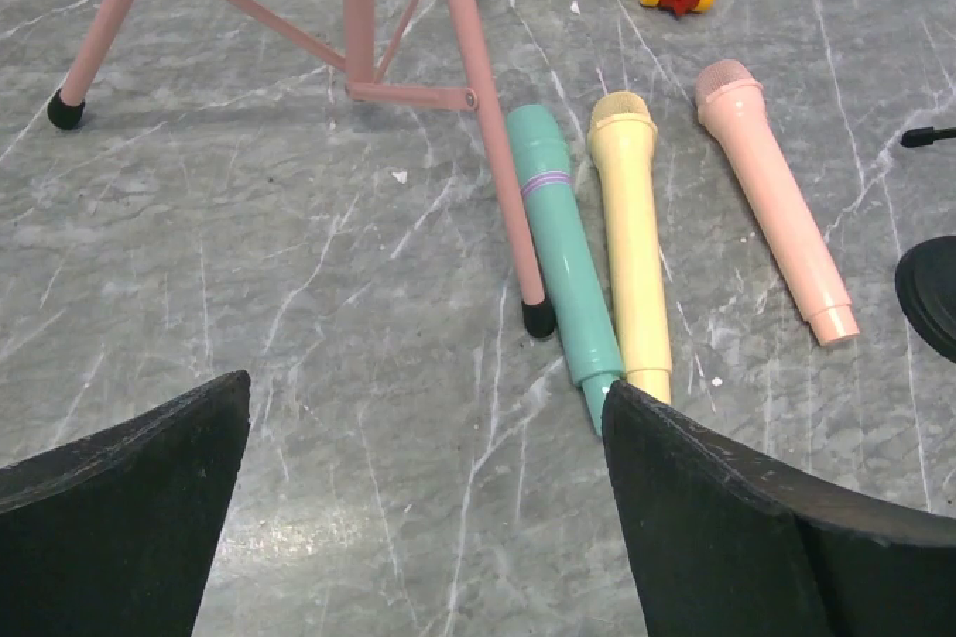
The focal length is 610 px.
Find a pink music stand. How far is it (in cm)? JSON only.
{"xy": [494, 146], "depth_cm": 32.2}
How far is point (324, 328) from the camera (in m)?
0.385
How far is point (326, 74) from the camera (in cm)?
47.8
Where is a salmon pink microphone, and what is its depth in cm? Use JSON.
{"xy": [777, 202], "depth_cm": 43.4}
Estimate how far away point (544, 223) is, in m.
0.404
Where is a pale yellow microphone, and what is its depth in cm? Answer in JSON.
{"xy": [633, 245], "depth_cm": 40.1}
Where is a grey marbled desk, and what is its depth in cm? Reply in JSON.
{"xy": [205, 259], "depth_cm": 39.6}
